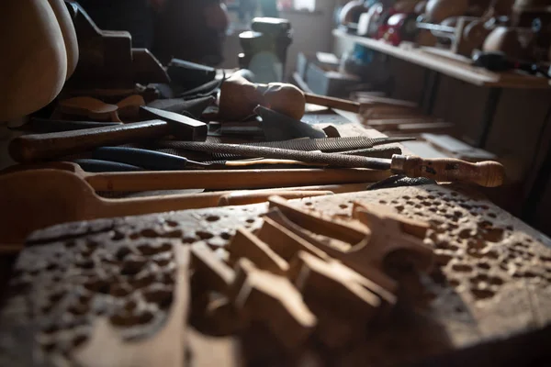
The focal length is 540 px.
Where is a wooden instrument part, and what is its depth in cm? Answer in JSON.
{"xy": [355, 267], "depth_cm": 43.0}
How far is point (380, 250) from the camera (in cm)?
44.1
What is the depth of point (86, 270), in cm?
42.7
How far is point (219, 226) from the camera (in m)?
0.49
